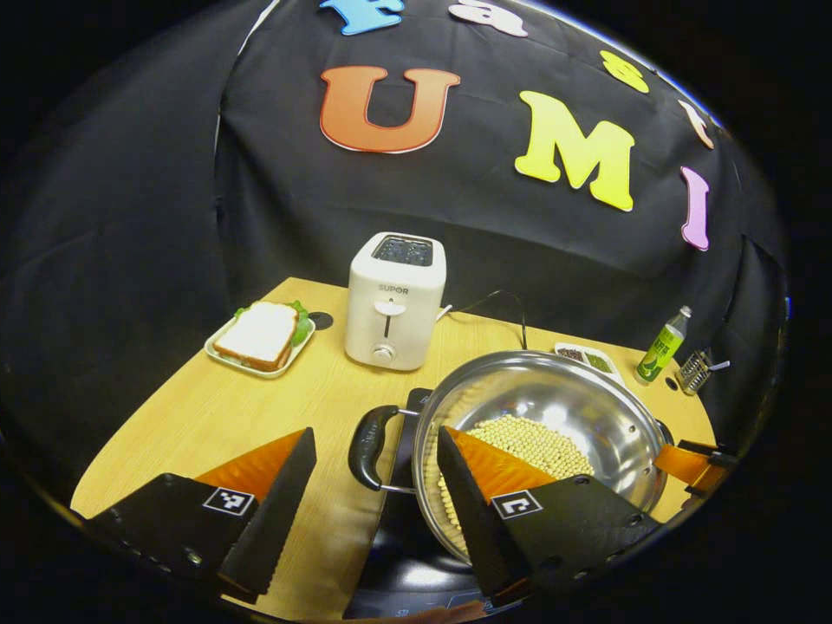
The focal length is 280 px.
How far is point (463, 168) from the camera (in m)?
0.477
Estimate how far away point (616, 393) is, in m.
0.206
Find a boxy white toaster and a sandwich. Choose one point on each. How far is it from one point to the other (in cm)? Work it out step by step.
Boxy white toaster: pixel (399, 265), depth ≈ 31.8 cm
Sandwich: pixel (271, 326), depth ≈ 35.3 cm
Offset across the image ≈ 18.9 cm
Depth offset = 35.3 − 31.8 = 3.5 cm
Straight-line distance = √(offset across the image² + depth offset²) = √(18.9² + 3.5²) = 19.2 cm
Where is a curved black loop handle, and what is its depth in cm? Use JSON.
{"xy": [367, 440], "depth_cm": 14.8}
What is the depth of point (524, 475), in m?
0.085
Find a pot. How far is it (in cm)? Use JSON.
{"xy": [529, 384], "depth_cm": 24.0}
